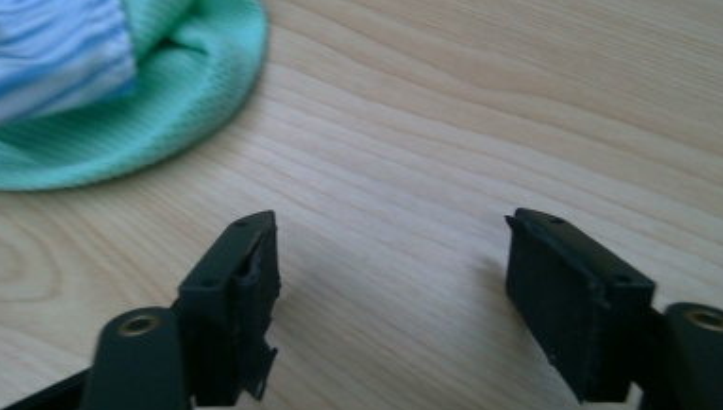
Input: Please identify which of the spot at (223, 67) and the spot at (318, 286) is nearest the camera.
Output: That's the spot at (318, 286).
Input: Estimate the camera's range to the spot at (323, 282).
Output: Roughly 11.1 cm from the viewpoint.
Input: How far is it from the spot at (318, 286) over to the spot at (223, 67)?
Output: approx 7.8 cm
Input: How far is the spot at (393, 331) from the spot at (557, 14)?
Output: Around 13.4 cm, point to point.
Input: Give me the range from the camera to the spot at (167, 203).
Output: Maybe 12.4 cm.
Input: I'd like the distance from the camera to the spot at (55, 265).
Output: The depth is 11.6 cm.
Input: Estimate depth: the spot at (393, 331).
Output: Roughly 10.4 cm from the viewpoint.
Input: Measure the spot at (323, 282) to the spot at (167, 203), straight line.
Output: Looks like 5.5 cm.
